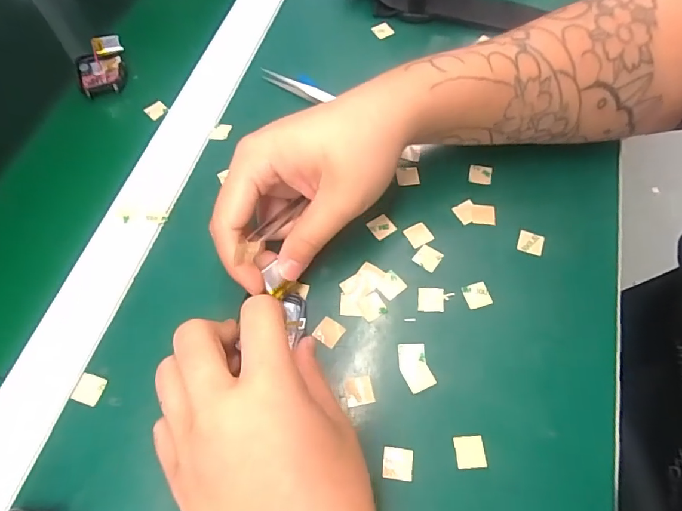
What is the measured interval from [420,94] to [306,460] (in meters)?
0.194

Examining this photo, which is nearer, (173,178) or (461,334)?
(461,334)

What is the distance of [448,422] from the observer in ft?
0.828

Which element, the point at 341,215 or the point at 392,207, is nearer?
the point at 341,215

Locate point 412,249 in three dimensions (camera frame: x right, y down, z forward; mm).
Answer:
(47, -4, 301)

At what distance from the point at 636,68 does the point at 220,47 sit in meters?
0.313

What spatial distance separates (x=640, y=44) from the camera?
0.906 feet

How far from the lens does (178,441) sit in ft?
0.672

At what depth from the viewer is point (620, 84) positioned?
282mm

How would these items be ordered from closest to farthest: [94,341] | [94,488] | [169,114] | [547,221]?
[94,488], [94,341], [547,221], [169,114]

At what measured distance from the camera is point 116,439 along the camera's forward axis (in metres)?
0.251

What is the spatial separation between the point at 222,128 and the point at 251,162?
0.133m

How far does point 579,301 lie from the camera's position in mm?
281

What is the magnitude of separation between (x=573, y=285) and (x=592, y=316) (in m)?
0.021

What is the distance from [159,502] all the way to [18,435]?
8.8 cm

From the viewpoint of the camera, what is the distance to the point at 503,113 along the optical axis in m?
0.281

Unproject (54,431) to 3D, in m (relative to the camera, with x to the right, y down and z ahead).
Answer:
(-0.156, 0.096, 0.251)

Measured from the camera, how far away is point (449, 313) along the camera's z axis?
0.281m

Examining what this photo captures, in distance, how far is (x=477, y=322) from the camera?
10.97 inches

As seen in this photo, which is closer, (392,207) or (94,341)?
(94,341)

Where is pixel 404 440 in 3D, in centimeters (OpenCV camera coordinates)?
(3.4, 10.0, 24.8)

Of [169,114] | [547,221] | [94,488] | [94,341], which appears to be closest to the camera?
[94,488]

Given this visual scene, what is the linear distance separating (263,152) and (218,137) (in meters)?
0.129
